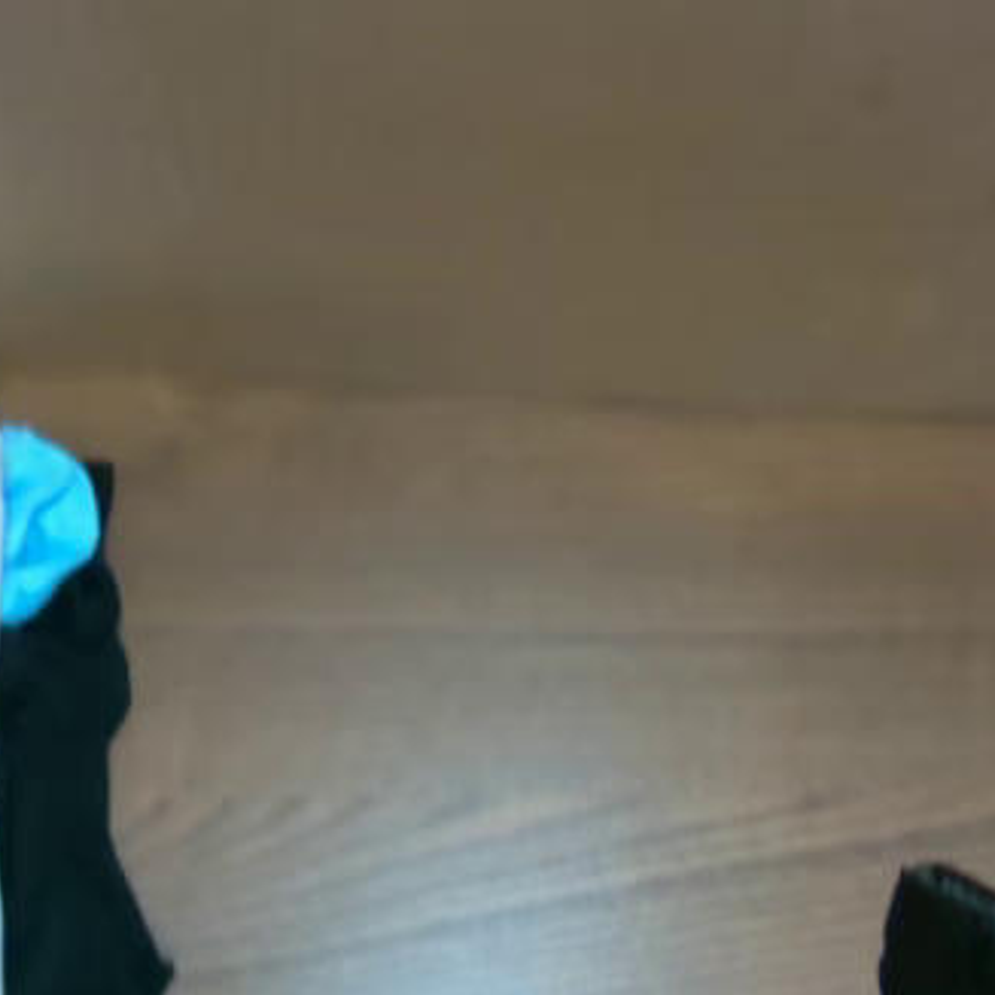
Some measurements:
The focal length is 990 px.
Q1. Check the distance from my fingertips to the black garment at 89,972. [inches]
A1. 14.0 inches

